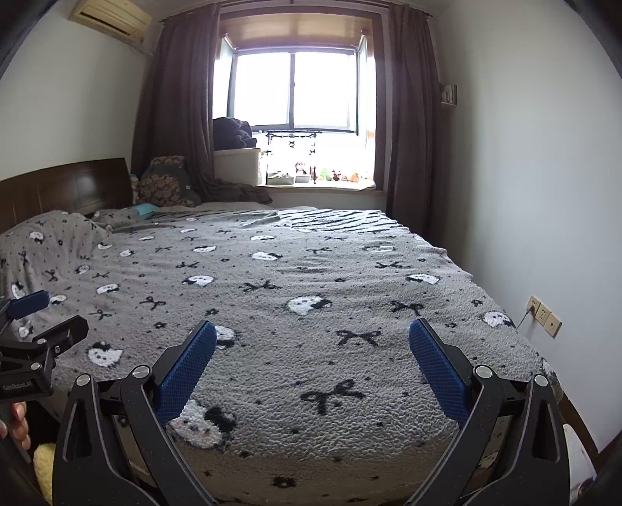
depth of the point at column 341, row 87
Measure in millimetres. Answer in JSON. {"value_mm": 2170}
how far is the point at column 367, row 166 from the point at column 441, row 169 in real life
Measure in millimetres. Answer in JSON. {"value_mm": 660}
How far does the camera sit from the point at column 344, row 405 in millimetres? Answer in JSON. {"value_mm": 273}
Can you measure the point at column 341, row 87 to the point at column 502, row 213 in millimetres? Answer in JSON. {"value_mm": 2095}
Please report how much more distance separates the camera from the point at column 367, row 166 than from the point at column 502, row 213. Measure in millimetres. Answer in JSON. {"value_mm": 891}
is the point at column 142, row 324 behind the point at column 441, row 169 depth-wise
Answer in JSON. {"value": false}
